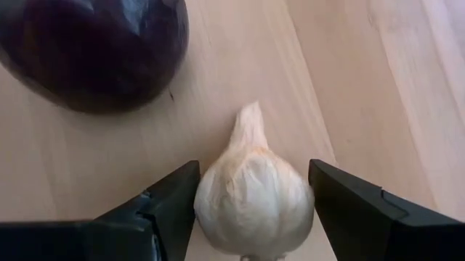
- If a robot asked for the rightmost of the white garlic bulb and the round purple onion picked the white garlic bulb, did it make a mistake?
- no
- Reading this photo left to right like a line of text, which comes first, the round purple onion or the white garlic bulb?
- the round purple onion
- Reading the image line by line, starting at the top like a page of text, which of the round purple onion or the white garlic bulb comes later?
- the white garlic bulb
